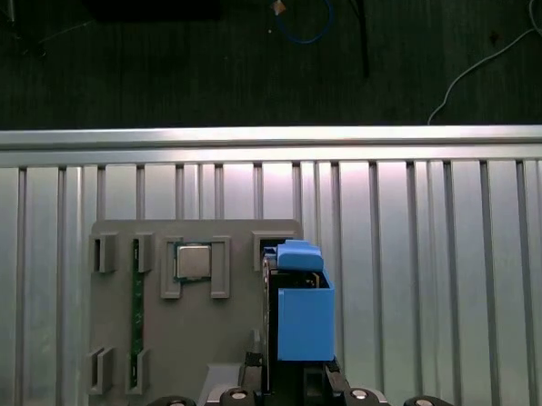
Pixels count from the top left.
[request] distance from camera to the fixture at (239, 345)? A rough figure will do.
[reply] 34 cm
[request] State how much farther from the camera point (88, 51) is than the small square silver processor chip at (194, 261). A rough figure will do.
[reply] 84 cm
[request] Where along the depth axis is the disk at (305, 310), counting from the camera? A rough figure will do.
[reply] 12 cm
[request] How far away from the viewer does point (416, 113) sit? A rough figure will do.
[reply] 122 cm
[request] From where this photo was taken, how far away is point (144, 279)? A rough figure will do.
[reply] 35 cm
